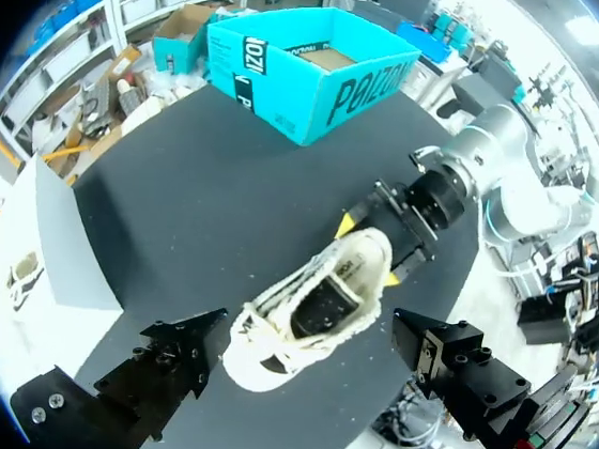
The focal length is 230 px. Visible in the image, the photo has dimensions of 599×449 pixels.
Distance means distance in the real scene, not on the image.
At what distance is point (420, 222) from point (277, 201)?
20.6 centimetres

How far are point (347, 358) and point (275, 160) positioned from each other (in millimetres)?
324

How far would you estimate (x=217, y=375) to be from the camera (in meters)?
0.230

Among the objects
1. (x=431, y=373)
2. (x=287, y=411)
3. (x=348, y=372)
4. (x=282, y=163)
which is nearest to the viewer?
(x=431, y=373)

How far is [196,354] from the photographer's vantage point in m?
0.067

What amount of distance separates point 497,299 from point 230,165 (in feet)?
7.093

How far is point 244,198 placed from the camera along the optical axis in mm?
328

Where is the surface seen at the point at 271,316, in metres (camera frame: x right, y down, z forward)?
(-0.029, 0.092, 0.212)

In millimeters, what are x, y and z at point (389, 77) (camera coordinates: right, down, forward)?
(194, -329, 394)

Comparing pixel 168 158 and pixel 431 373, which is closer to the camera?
pixel 431 373

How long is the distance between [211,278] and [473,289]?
1752 millimetres

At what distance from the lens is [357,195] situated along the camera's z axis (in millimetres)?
373

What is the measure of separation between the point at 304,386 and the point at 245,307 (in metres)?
0.136

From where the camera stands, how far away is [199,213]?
305mm

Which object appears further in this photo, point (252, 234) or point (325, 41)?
point (325, 41)

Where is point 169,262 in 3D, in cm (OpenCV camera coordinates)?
(-17.9, 5.0, 27.1)

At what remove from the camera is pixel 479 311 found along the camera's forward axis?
1.207 m

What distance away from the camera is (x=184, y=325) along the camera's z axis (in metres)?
0.076

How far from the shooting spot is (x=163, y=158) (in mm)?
322

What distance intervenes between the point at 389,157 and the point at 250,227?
1.024 ft

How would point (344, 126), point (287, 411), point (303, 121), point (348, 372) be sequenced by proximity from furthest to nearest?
point (344, 126)
point (303, 121)
point (348, 372)
point (287, 411)

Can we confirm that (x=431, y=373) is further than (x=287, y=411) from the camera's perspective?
No

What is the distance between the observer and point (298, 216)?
0.335m
